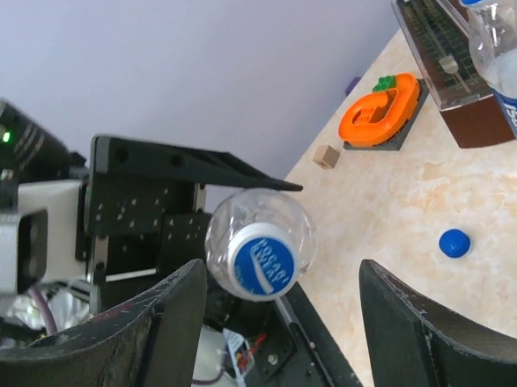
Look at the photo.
(1) Where does the labelled bottle seen at column 261, row 242 sit laterally compared with the fingertips? I need it in cm. Number only. Use signs: + is left.
Solution: +0.9
(2) how far sideways is the blue cap seen at column 455, row 239 from the tool tip
I need it in cm. Number only. Positive means left.
Solution: -17.5
(3) Along the gripper's forward direction, how far do the fingertips have left to the blue cap seen at column 455, row 239? I need it in cm. Number only.
Solution: 15.7
